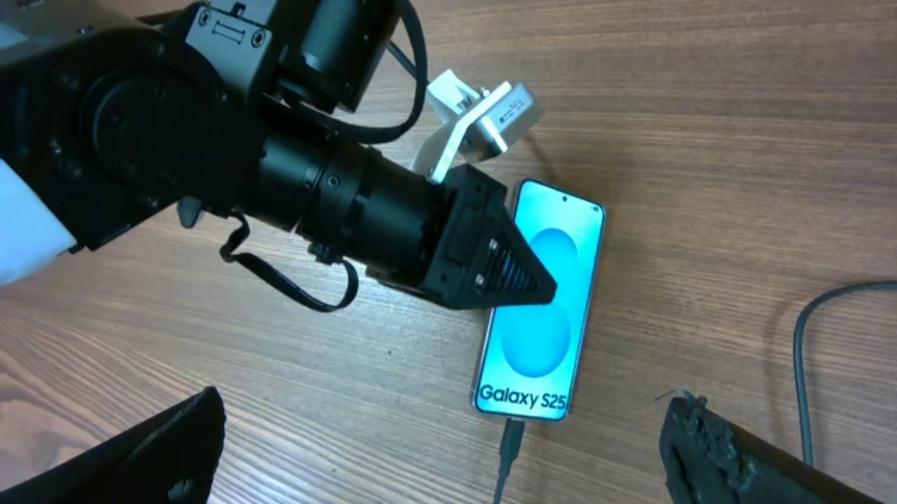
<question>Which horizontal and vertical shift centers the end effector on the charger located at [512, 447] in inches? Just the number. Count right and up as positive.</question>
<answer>[+1.7, -6.5]</answer>
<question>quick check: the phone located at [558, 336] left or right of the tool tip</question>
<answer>right</answer>
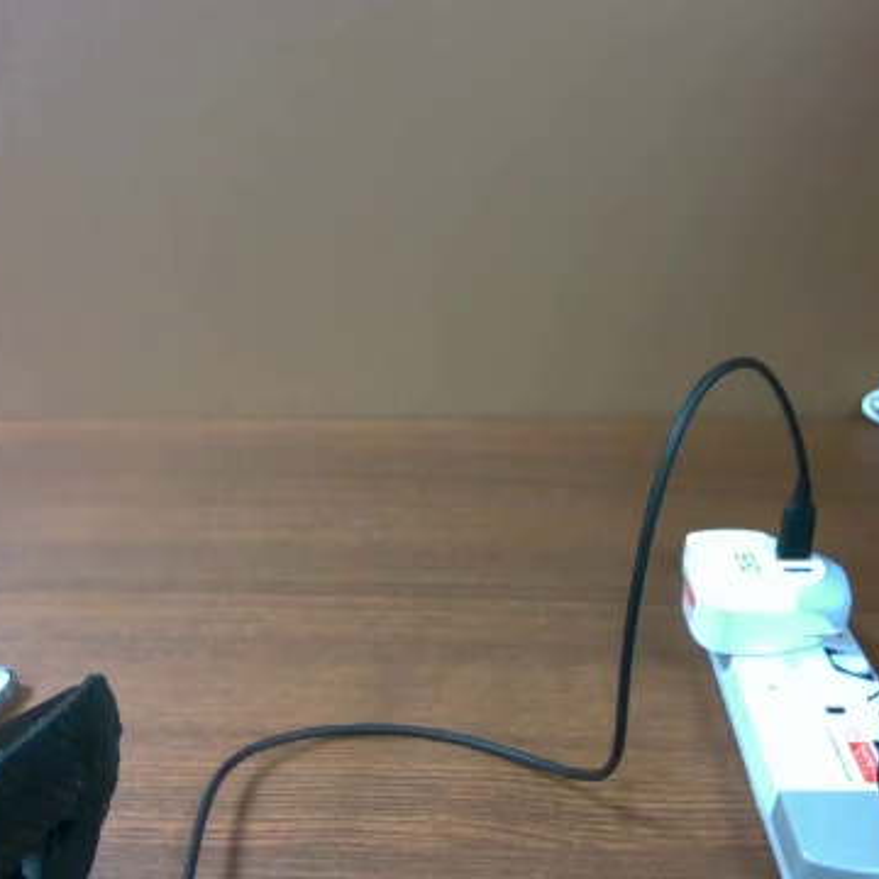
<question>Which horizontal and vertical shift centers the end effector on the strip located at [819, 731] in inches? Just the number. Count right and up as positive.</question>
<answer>[+4.9, -6.4]</answer>
